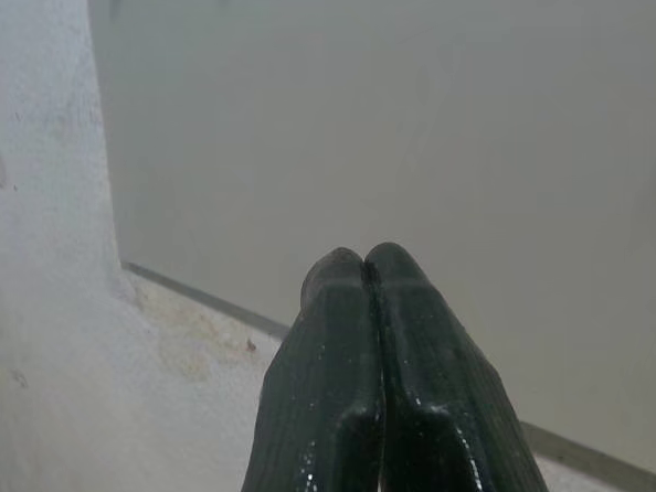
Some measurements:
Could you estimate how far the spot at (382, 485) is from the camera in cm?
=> 6.6 centimetres
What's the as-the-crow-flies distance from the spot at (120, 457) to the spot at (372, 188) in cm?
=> 29.7 centimetres
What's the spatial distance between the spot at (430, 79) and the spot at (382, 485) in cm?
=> 9.5 centimetres
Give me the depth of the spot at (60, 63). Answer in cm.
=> 22.8 centimetres
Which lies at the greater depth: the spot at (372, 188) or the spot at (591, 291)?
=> the spot at (372, 188)
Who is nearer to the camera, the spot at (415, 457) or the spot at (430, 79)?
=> the spot at (415, 457)
